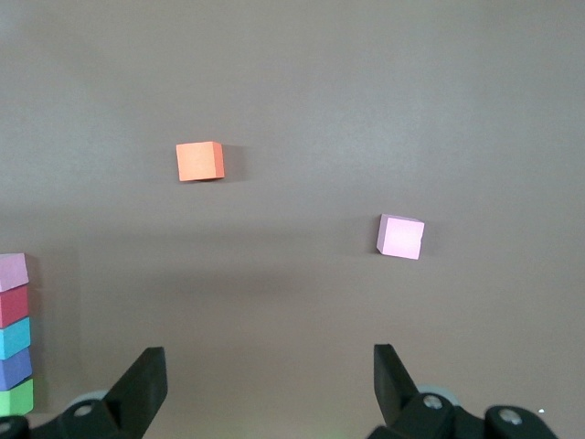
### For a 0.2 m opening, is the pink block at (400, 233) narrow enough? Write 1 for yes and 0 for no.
1

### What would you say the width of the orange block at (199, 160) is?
Somewhere near 0.071 m.

